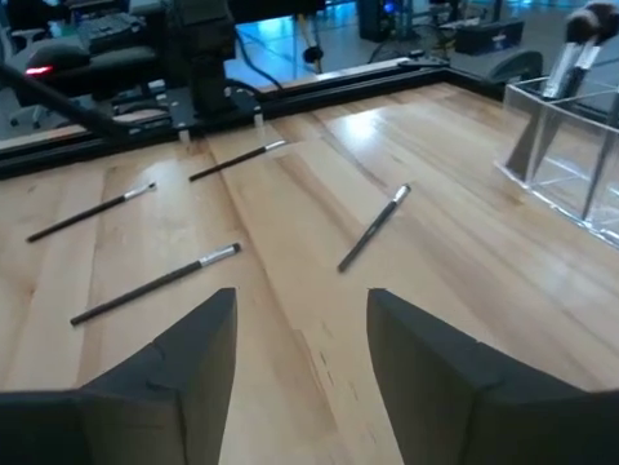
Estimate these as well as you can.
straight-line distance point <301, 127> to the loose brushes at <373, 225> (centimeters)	25.7
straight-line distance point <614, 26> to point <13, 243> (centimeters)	57.3
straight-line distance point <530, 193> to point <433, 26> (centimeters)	395.7
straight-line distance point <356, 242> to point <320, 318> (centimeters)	8.9
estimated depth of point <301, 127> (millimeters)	571
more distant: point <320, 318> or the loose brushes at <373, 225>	loose brushes at <373, 225>
